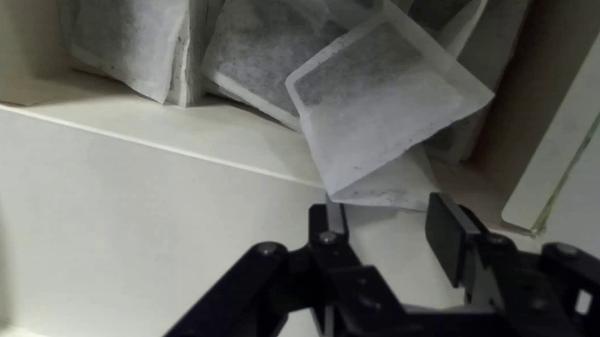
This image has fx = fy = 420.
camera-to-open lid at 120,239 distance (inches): 7.5
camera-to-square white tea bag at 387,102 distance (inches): 6.4
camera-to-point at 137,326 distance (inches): 8.2
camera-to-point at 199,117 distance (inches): 8.2
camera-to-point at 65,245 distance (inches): 7.6
